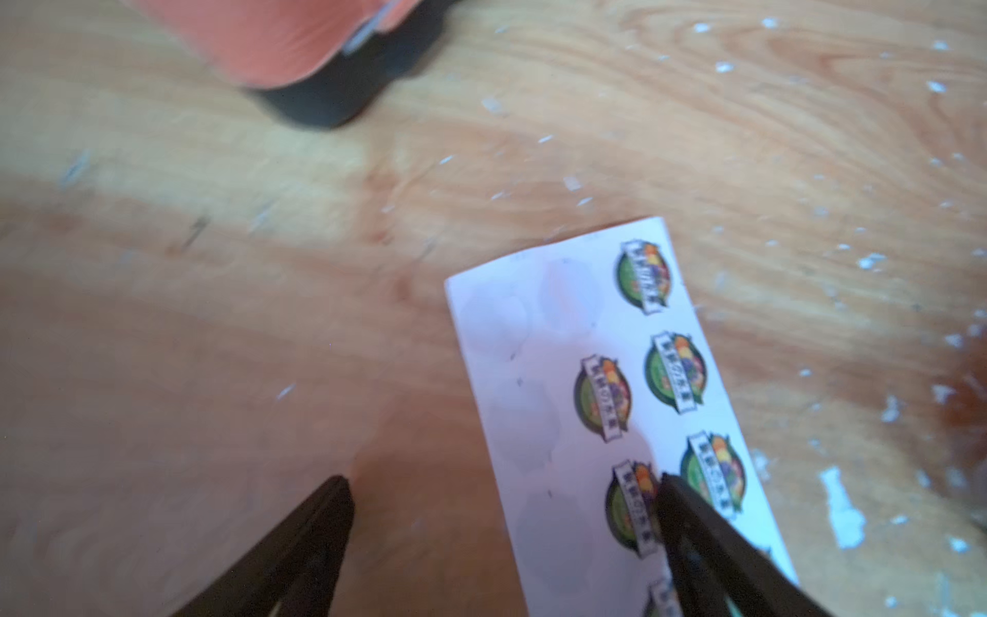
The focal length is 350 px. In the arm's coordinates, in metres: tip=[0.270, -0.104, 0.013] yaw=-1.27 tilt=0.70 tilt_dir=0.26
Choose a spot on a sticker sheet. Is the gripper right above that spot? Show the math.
Sticker sheet: pixel (601, 395)
Spot straight below the gripper: (499, 490)
Offset right in the image ≈ 0.030 m
Offset up in the image ≈ 0.024 m
Image right, in the arm's axes = (cos(yaw), sin(yaw)) = (cos(-1.27), sin(-1.27)) = (0.296, -0.955)
Image up, in the arm's axes = (-sin(yaw), cos(yaw)) = (0.955, 0.296)
Move = offset right * image right + offset up * image up = 0.030 * (0.296, -0.955) + 0.024 * (0.955, 0.296) = (0.032, -0.022) m
Goal = tip + move = (0.270, -0.104) + (0.032, -0.022) = (0.302, -0.126) m
Length of the move = sqrt(0.032^2 + (-0.022)^2) = 0.039 m
Lined up (within 0.02 m)? 0.039 >= 0.02, so no
